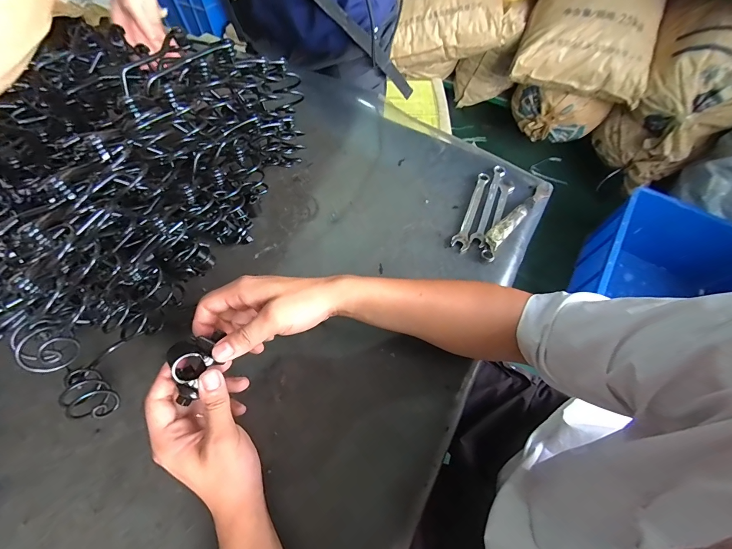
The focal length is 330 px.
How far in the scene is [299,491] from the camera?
351mm

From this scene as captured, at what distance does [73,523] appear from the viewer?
13.31 inches

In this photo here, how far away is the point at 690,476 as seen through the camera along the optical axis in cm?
23.0

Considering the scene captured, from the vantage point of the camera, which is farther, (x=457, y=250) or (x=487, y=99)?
(x=487, y=99)

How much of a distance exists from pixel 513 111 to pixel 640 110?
44.7cm

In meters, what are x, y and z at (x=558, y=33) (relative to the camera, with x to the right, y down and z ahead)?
(0.668, -0.837, 1.142)

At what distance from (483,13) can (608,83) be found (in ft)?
1.65

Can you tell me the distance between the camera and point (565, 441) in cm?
47.7

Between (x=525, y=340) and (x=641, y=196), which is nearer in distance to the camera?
(x=525, y=340)

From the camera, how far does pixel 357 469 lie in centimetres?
36.5

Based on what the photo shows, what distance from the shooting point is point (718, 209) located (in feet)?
3.65

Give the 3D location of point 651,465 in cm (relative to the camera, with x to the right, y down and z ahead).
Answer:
(22.7, 15.2, 26.2)

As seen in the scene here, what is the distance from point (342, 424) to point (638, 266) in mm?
1377

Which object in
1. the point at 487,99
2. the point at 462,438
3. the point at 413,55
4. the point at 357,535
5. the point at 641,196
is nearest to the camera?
the point at 357,535

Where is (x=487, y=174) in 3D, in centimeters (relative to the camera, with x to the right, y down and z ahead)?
(20.4, -16.7, 55.2)

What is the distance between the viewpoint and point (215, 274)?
472 mm

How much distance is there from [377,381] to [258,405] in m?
0.14

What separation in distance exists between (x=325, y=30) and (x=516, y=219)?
496 mm

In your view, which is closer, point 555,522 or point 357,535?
point 357,535

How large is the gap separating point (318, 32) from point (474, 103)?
1.12m

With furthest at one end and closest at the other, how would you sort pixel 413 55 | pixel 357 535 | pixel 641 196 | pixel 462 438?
pixel 413 55 → pixel 641 196 → pixel 462 438 → pixel 357 535

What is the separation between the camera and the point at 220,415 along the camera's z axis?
29.0 centimetres

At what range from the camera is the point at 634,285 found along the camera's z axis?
4.035 ft
